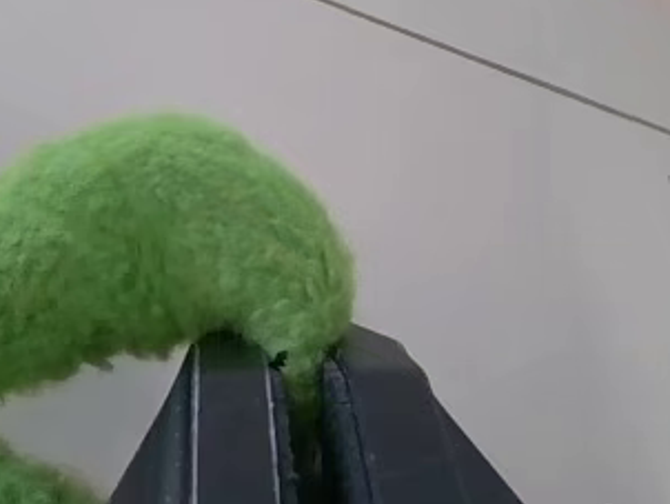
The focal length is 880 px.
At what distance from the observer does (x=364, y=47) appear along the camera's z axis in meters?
0.221

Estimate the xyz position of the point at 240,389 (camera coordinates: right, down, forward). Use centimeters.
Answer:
(-0.9, 1.3, 8.0)

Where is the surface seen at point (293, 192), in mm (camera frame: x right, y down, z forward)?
(-5, -6, 95)

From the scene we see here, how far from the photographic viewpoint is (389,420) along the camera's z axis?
0.075 metres

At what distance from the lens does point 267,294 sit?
0.088 meters

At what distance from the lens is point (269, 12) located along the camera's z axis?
0.217 meters

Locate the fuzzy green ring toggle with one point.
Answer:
(96, 285)

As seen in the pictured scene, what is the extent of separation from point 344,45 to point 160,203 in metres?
0.136

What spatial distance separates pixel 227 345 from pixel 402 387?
0.062 feet

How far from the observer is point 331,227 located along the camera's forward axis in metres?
0.096

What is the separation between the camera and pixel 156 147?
93 millimetres

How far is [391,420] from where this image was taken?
0.075 m

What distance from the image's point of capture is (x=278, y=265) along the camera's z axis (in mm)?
89

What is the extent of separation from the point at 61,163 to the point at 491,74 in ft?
0.524
